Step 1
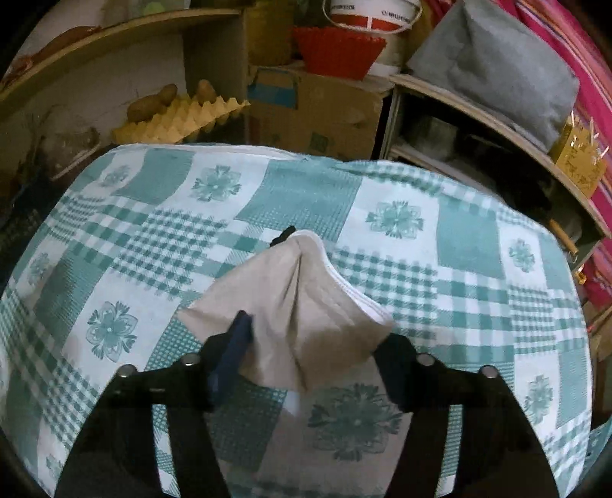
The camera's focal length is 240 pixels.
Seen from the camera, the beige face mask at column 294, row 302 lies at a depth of 0.11 m.
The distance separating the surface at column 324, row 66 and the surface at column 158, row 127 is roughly 0.40 m.
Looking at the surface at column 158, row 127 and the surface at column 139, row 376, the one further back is the surface at column 158, row 127.
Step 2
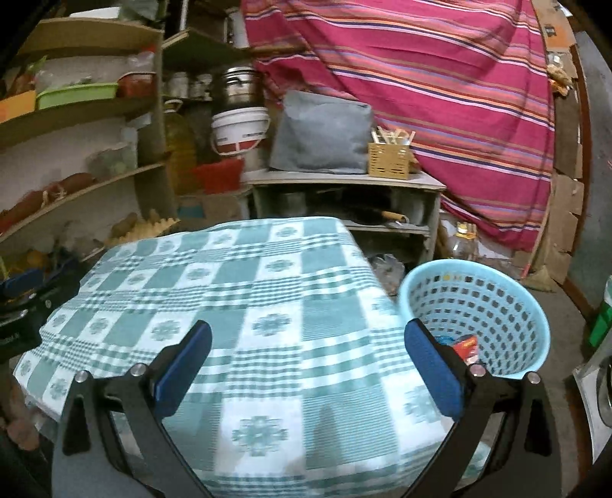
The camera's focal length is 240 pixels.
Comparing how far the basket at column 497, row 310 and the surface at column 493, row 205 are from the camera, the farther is the surface at column 493, row 205.
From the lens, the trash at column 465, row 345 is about 0.31 m away.
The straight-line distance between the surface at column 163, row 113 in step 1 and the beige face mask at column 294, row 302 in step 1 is 0.63 m.
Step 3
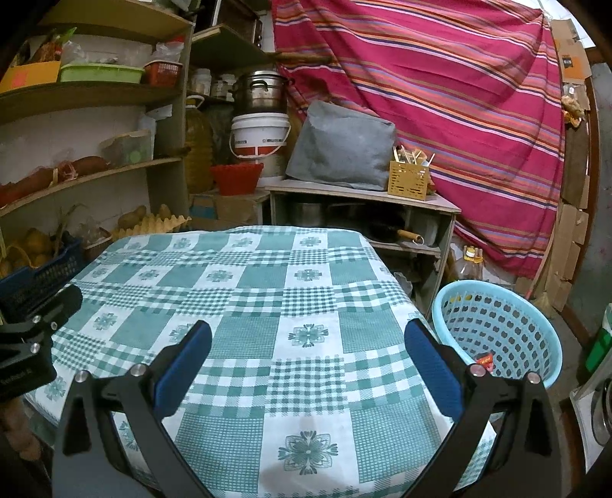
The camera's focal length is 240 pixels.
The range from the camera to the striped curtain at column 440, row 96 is 0.86 m.
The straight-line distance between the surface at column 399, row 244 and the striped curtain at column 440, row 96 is 0.82 m.
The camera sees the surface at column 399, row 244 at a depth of 0.89 m.
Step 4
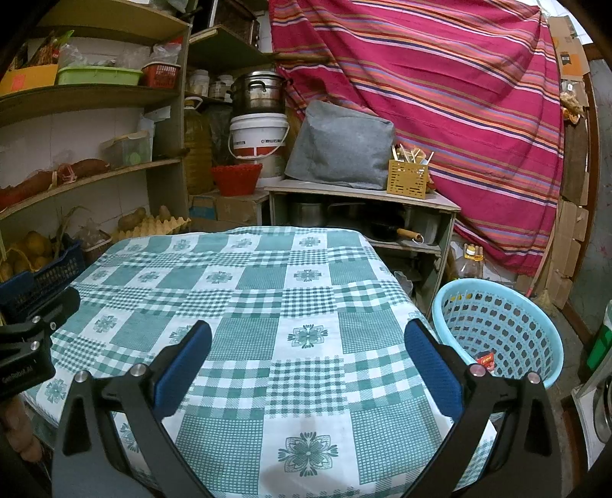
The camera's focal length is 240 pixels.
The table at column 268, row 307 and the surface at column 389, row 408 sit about 0.22 m from each other.
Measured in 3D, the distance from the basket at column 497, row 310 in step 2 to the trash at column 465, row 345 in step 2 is 0.09 m.
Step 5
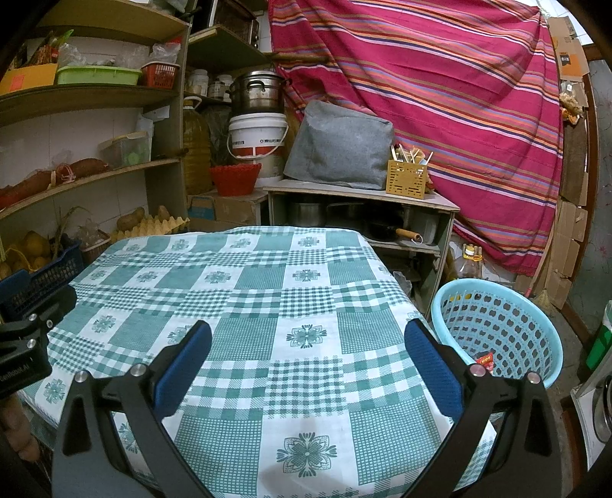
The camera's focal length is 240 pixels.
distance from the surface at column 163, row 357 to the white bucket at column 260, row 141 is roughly 1.09 m
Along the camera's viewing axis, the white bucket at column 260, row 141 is 1.00 m out.
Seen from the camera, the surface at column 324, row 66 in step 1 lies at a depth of 0.42 m.
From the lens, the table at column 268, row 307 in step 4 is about 0.33 m away.
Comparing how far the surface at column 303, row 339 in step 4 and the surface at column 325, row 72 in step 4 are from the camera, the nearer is the surface at column 303, row 339 in step 4.
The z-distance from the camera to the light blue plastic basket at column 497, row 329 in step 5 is 0.32 m.
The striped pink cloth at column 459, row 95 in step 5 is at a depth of 0.83 m.
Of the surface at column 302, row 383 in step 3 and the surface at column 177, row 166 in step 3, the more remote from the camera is the surface at column 177, row 166 in step 3.
